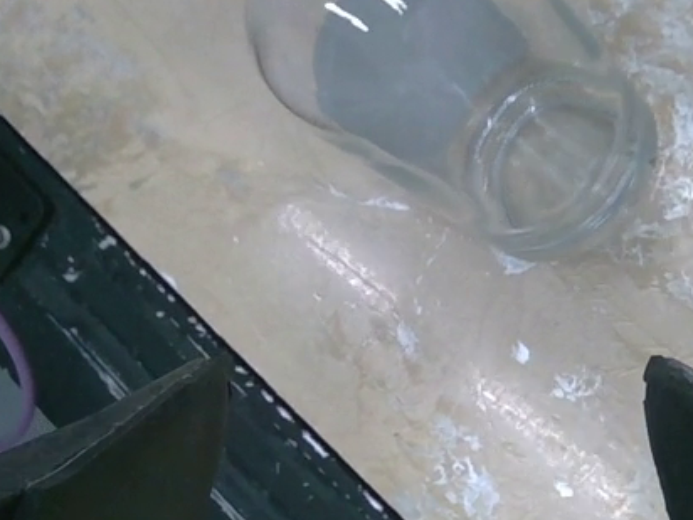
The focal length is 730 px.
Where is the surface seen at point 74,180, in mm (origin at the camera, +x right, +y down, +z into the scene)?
(-158, -46, 455)

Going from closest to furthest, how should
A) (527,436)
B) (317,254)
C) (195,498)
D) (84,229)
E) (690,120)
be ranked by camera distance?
(195,498), (690,120), (527,436), (317,254), (84,229)

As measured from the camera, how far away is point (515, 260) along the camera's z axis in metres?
0.355

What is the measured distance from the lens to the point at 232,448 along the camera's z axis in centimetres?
41.1

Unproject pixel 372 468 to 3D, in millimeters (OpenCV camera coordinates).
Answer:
(14, 110, 385)

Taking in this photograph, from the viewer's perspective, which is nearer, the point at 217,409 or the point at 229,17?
the point at 217,409

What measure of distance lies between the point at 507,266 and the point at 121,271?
0.223 m

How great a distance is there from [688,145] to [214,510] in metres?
0.313

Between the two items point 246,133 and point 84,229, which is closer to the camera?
point 246,133

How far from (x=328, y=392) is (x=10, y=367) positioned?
0.662 ft

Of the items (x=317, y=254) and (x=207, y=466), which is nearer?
(x=207, y=466)

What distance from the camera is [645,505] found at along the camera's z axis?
332mm

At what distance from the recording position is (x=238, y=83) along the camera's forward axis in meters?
0.413

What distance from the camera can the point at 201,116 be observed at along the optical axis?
1.386 ft

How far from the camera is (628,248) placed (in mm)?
335

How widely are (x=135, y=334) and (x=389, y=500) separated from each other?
174mm

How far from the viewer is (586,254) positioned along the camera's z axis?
34.2 cm

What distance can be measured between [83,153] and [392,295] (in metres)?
0.208

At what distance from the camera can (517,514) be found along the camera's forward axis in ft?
1.166

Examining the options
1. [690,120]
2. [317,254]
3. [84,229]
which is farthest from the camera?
[84,229]

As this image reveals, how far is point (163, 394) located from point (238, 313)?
0.932 ft

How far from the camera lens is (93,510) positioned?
10.7 centimetres

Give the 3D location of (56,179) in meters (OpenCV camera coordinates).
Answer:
(-0.170, -0.047, 0.458)
